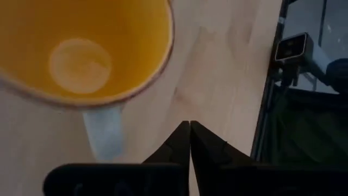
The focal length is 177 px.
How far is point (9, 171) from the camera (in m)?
0.133
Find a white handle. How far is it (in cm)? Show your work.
Location: (104, 130)
Edges: (88, 136), (122, 132)
Span in pixels = √((122 − 88)² + (136 − 132)²) = 34 px
True span ≈ 3.1 cm
Distance = focal length × true span / span in pixels = 177 × 3.1 / 34 = 16.1 cm
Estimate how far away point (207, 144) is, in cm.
7.3
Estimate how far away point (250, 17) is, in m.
0.297
